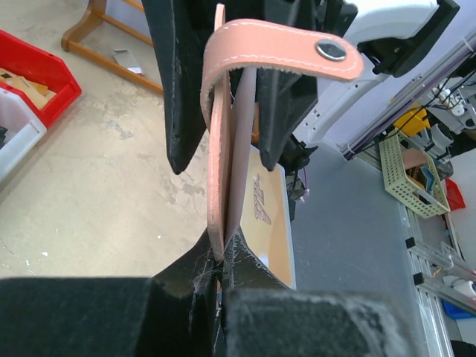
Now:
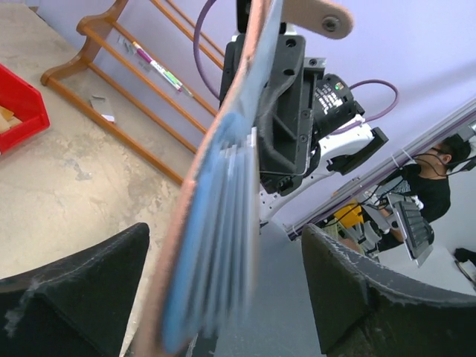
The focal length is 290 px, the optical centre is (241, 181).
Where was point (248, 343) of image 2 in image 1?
[315, 266]
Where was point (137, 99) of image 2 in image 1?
hidden
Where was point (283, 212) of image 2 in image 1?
[335, 131]
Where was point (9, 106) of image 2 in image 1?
[41, 81]
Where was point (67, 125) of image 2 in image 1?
[98, 87]
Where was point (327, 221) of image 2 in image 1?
[386, 132]
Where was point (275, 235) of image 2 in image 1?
[329, 157]
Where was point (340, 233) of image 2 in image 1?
[402, 144]
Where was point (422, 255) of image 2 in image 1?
out of view
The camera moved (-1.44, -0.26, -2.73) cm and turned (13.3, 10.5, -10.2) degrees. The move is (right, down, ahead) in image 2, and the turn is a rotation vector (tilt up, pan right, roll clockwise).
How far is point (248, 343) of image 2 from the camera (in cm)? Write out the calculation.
Match in image 1: (315, 266)
Lens distortion: small
Corrected for the turn = (315, 266) rotated by (-13.3, -10.5, 10.2) degrees = (242, 351)
Shift in y = 351 − 343 = 8 px, too small to triangulate
Depth ≈ 60.7 cm
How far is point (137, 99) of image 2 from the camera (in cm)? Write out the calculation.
Match in image 1: hidden, so can't triangulate
Depth ≈ 84.2 cm
